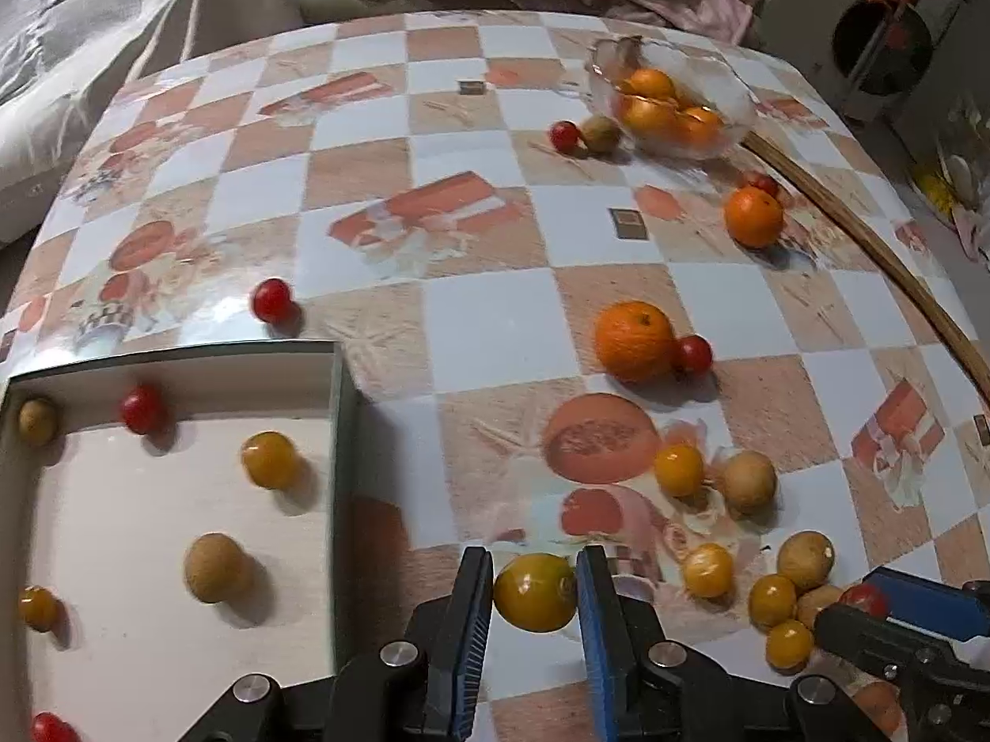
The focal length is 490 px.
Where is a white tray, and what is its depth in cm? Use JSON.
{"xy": [158, 646], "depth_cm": 14.2}
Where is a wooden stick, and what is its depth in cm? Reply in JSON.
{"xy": [840, 213], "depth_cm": 28.9}
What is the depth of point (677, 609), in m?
0.186
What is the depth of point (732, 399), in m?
0.225
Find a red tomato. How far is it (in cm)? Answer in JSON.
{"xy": [141, 414], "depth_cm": 16.3}
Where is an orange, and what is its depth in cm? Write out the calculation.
Position in the image: (633, 338)
Edges: (593, 342), (674, 342)
Size in pixels = 674 - 593 = 81 px
Real size ≈ 3.5 cm
Distance = focal length × real size / size in pixels = 490 × 3.5 / 81 = 21.2 cm
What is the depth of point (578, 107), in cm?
30.1
